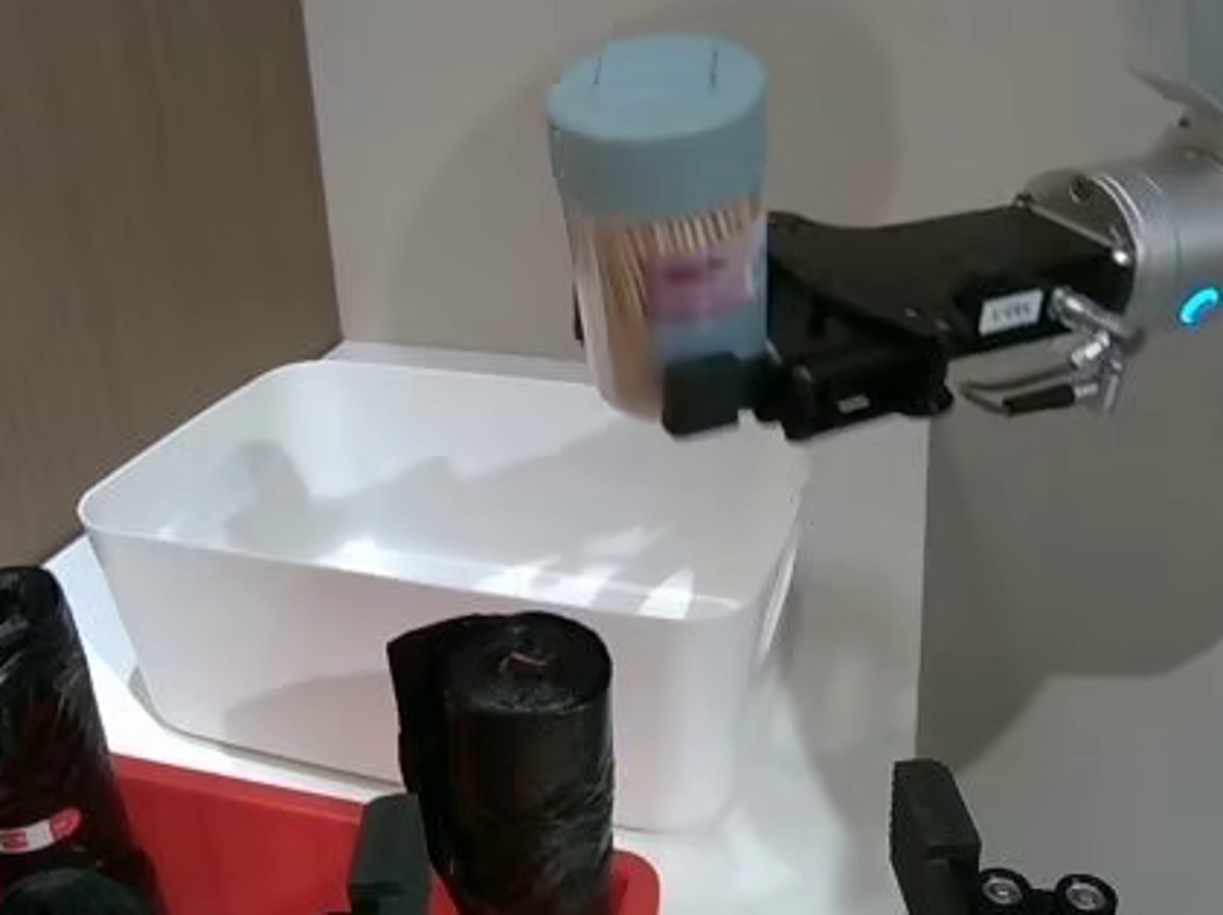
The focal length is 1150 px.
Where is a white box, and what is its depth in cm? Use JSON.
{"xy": [347, 501], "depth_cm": 65.5}
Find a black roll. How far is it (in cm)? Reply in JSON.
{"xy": [506, 704], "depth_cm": 29.2}
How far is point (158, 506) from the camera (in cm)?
53.6
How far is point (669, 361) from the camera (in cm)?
27.4
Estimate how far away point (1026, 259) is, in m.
0.32
